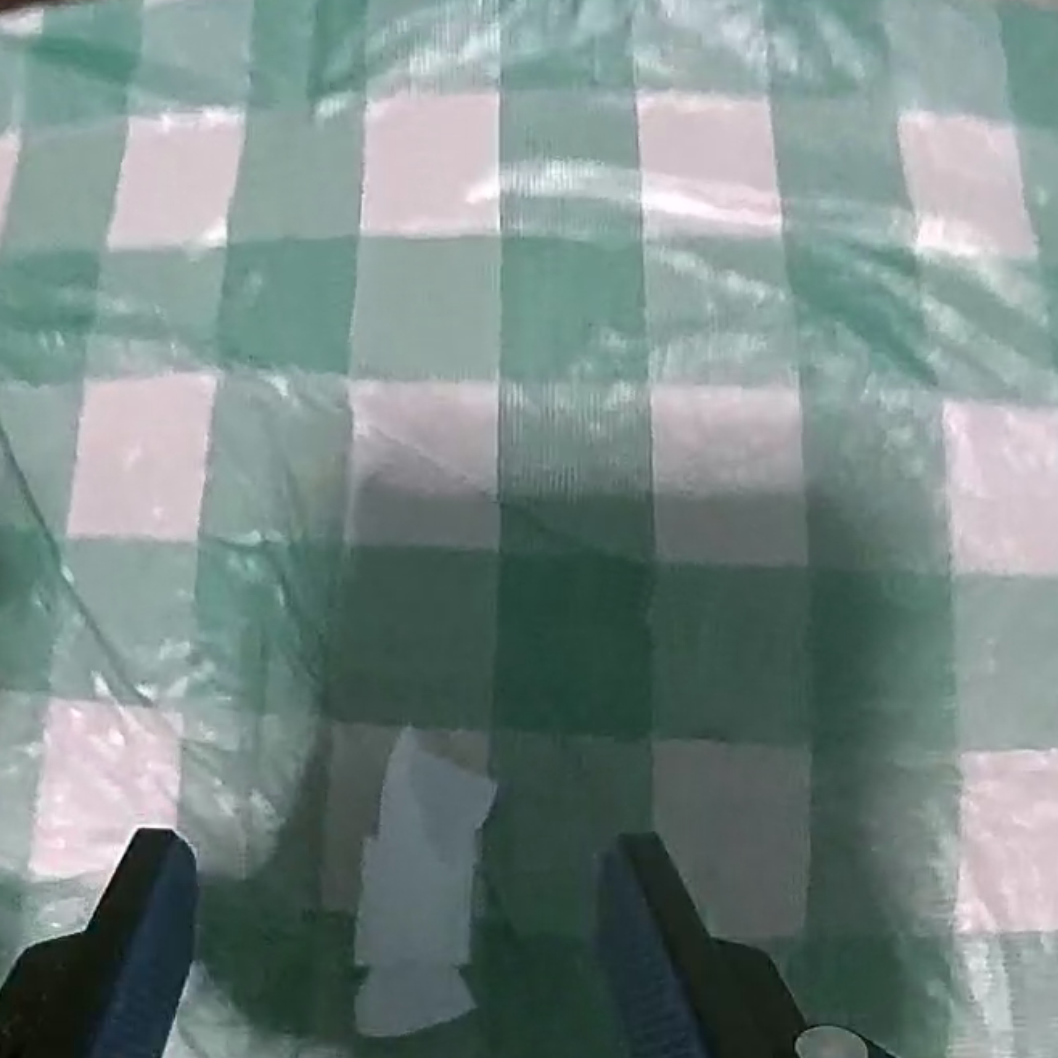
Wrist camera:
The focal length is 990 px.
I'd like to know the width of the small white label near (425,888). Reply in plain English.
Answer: About 2.0 cm, judging by the image.
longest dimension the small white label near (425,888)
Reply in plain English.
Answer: 5.1 cm, roughly.
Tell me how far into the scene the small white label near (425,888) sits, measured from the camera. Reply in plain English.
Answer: About 17.2 cm.
